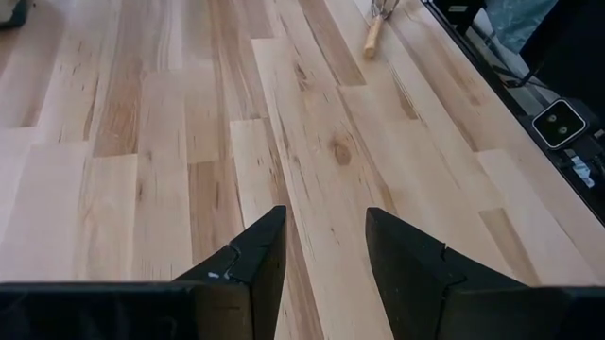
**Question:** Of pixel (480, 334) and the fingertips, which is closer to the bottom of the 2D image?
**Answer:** Pixel (480, 334).

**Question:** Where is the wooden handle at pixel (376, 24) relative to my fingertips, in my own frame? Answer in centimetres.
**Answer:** 9.7 cm to the right / 10.9 cm up / 40.9 cm forward.

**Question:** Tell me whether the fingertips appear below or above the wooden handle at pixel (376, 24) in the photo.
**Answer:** Below.

